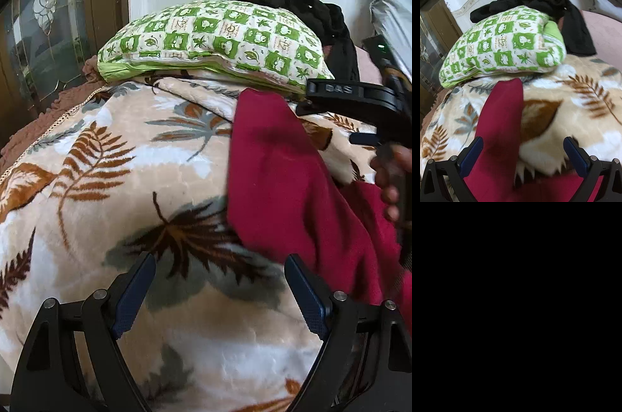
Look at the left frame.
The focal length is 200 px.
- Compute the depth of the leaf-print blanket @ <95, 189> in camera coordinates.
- Roughly 17.3 cm.
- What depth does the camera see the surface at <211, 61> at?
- 29.2 cm.
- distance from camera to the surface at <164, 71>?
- The surface at <164, 71> sits about 33.9 cm away.
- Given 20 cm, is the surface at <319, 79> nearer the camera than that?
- Yes
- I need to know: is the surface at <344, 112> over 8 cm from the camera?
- Yes
